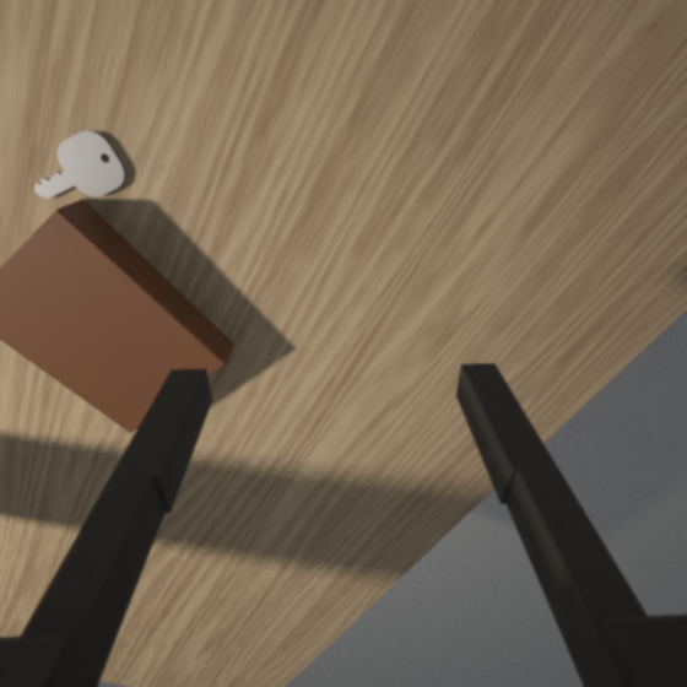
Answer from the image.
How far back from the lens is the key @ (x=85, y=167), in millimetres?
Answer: Depth: 188 mm.
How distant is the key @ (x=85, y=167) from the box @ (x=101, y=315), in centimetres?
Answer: Straight line: 6.8 cm.
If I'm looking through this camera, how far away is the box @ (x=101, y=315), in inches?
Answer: I'd estimate 8.0 in.
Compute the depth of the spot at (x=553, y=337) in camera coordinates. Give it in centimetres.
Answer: About 24.7 cm from the camera.
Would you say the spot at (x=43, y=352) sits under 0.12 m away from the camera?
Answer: No.
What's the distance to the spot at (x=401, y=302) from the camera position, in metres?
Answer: Depth: 0.232 m.
